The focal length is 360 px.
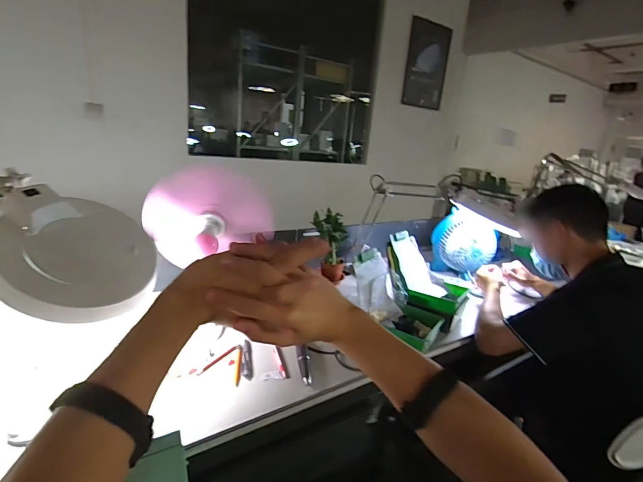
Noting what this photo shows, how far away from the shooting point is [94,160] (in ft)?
7.096

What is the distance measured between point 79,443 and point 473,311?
118.7 cm

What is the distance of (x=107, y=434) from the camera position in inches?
10.30

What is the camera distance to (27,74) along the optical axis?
76.25 inches

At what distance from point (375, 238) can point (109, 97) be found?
181.9cm

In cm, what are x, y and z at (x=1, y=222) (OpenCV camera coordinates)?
(-46.8, -2.7, 54.4)

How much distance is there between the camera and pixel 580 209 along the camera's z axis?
3.387 ft

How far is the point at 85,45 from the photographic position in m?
2.006

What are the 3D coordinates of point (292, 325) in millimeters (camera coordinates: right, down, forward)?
(-31, 90, 389)

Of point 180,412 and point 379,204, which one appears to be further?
point 379,204

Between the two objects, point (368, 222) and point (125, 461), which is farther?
point (368, 222)

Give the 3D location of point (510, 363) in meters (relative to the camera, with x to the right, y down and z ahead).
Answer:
(0.558, 0.362, 1.054)

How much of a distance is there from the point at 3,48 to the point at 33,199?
6.433 ft

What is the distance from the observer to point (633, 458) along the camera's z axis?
34.02 inches

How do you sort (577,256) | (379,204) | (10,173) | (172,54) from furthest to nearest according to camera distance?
(172,54) > (379,204) > (577,256) > (10,173)

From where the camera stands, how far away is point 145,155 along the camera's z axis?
2.315 m

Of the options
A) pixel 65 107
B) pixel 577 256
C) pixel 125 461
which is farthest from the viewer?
pixel 65 107

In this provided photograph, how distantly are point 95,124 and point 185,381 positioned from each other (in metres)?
2.020

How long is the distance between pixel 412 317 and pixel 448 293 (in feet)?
0.652

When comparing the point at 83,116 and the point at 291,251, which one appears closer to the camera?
the point at 291,251

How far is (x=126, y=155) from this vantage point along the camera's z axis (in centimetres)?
225.9

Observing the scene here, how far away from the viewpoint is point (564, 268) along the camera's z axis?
1.061 m

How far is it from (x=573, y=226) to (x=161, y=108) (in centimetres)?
228.4
